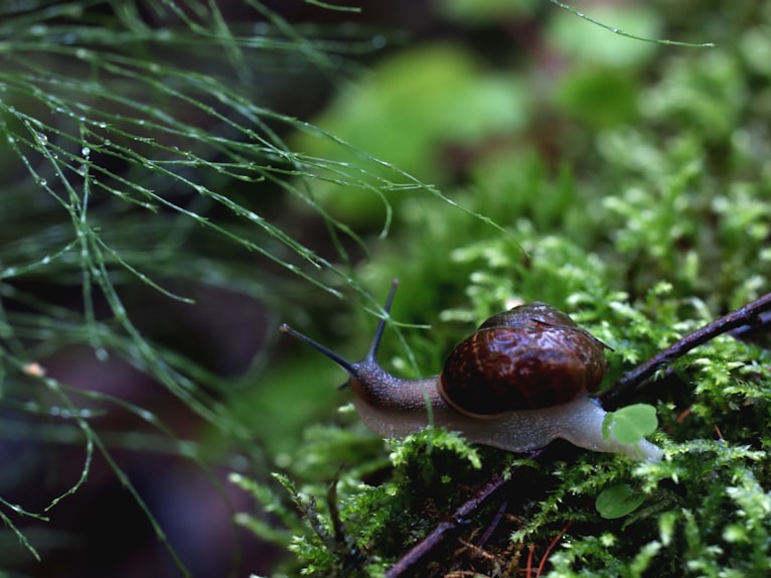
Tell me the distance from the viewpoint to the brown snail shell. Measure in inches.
About 4.5 in.
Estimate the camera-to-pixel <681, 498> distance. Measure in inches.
Close to 4.4 in.
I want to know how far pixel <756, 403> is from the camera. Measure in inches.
Estimated at 4.7 in.
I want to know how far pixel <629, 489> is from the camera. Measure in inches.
4.4 in or so.
